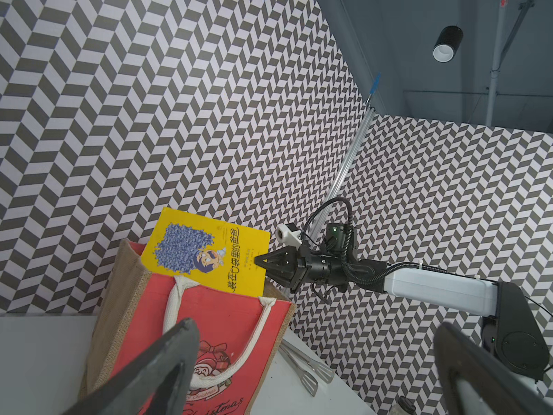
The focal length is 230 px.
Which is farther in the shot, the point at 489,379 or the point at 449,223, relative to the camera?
the point at 449,223

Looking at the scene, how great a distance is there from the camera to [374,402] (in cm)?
69.4

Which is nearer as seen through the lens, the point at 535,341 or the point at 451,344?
the point at 451,344

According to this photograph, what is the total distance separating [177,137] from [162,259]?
1.075ft

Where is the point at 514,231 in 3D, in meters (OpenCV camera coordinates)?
(0.699, 0.066, 0.636)

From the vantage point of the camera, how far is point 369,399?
703 millimetres

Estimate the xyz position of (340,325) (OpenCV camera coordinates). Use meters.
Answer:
(0.236, 0.405, 0.826)

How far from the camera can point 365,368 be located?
736mm

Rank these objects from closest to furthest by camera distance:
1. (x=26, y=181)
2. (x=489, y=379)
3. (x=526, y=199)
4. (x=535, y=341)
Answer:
(x=489, y=379)
(x=535, y=341)
(x=26, y=181)
(x=526, y=199)

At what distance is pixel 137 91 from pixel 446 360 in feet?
2.03

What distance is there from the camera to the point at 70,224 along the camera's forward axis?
1.597 feet

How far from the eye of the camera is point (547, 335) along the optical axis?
0.53 meters

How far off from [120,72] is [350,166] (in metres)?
0.84

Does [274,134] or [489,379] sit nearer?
[489,379]

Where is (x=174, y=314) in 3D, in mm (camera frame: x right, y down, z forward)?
(-133, 132, 309)

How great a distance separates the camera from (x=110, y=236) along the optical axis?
53.7 cm

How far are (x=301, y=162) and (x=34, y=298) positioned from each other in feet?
2.51

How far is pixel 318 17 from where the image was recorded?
76.2 cm

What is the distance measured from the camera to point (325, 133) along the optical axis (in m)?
0.92

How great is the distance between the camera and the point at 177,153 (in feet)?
1.91

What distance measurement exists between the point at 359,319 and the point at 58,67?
3.176ft

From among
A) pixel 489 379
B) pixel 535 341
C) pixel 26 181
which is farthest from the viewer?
pixel 26 181

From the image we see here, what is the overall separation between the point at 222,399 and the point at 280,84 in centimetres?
74.2
